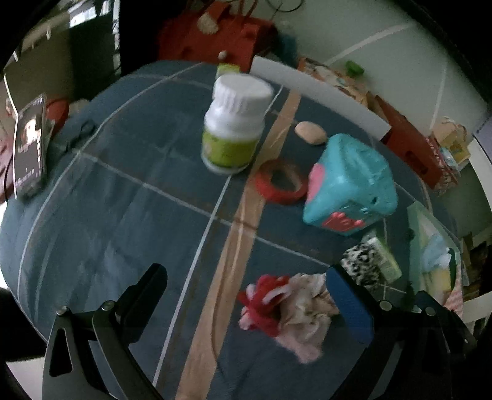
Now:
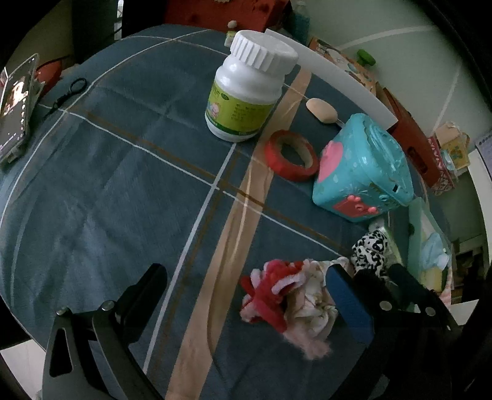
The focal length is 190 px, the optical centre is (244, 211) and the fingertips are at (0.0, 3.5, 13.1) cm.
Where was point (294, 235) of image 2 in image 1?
[285, 253]
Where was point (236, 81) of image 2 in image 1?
[221, 124]
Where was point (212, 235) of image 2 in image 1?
[213, 258]
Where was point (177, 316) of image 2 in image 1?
[185, 326]
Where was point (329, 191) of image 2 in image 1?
[316, 210]
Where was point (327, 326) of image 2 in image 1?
[319, 331]
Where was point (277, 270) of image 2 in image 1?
[266, 283]
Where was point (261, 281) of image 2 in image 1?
[254, 294]
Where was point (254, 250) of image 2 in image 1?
[249, 268]
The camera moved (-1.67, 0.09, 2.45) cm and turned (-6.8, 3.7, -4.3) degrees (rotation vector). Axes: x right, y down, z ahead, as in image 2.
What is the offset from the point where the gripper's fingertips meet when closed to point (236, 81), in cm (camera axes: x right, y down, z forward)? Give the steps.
In image 1: (221, 124)
Lens distortion: large, but it has little effect on this depth
Corrected for the turn = (221, 124) rotated by (6.8, -3.7, 4.3) degrees = (214, 92)
Disparity in x = 214 − 236 = -22 px
Pixels from centre = 214 − 244 = -30 px
Depth = (focal length × move right − pixels from centre × move ahead) ÷ disparity = (190 × (-1.67) − (-30) × 2.45) ÷ (-22) = (-317.3 − (-73.5)) ÷ (-22) = -243.8 ÷ (-22) = 11.1 cm
Right of the camera ≈ -0.6 cm
Down from the camera ≈ -9.2 cm
Offset = (right, down, depth) − fingertips = (-0.6, -9.2, 11.1) − (0.0, 3.5, 13.1) = (-0.6, -12.7, -2.0) cm
Between the fingers? no
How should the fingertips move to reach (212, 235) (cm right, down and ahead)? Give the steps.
In image 1: (213, 258)
Lens distortion: too large to triangulate
Depth ≈ 14.1 cm
Right of the camera = (x − centre x) × depth ÷ focal length = (212 − 244) × 14.1 ÷ 190 = -2.4 cm
Down from the camera = (y − centre y) × depth ÷ focal length = (235 − 211) × 14.1 ÷ 190 = 1.8 cm
Offset = (right, down, depth) − fingertips = (-2.4, 1.8, 14.1) − (0.0, 3.5, 13.1) = (-2.4, -1.7, 1.0) cm
Between the fingers? maybe
